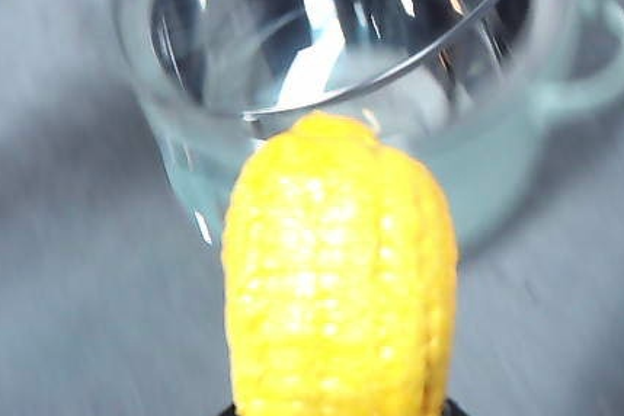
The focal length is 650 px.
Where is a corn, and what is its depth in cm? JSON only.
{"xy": [336, 377], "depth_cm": 10.2}
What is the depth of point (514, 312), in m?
0.400
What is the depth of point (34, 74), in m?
0.513
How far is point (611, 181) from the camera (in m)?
0.432
